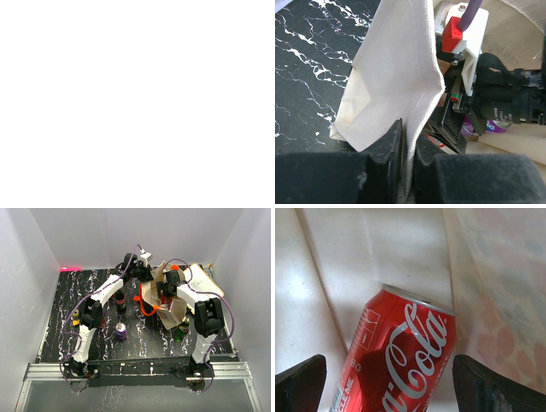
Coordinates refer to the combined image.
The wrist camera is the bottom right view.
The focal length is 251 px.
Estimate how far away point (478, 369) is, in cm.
11.5
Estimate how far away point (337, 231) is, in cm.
18.2
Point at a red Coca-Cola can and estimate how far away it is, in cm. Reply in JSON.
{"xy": [396, 389], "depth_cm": 14.8}
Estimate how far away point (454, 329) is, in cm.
15.9
